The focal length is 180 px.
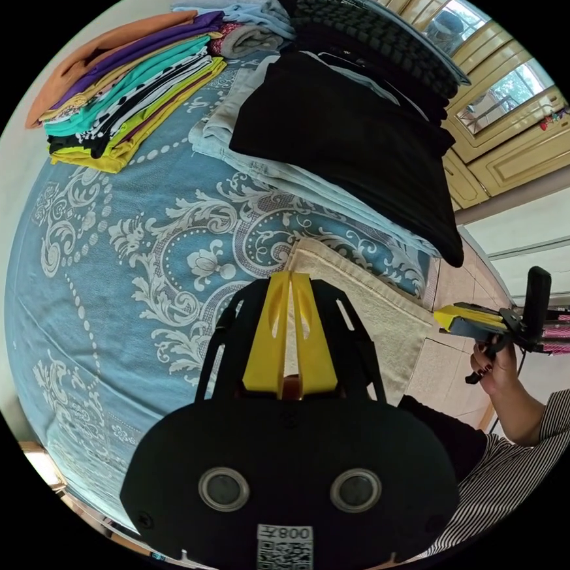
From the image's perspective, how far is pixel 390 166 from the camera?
10.06 inches

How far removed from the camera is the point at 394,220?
0.27 m

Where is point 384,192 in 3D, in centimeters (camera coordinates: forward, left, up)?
(23.3, -15.3, 14.2)

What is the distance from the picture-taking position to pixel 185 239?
0.880 feet

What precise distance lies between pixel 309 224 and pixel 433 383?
198.2 cm

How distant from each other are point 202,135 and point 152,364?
39.2 cm

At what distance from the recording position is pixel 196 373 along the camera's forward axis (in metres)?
0.26

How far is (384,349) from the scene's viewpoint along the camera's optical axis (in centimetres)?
31.0

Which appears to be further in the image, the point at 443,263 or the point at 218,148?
the point at 443,263

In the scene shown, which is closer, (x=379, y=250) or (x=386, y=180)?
(x=386, y=180)

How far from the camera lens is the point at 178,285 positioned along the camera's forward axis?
26.5cm

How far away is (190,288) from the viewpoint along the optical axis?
268 millimetres

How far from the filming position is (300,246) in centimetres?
29.2

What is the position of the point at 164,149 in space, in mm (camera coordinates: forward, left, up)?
(266, 252, 276)

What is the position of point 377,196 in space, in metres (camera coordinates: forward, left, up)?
(0.236, -0.139, 0.135)

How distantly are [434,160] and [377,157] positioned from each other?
0.23 m

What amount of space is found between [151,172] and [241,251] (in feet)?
0.84

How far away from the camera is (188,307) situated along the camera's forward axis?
266mm

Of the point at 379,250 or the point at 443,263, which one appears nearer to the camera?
the point at 379,250

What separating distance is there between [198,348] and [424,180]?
53.0 cm

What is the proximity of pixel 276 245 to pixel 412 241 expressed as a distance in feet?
0.92
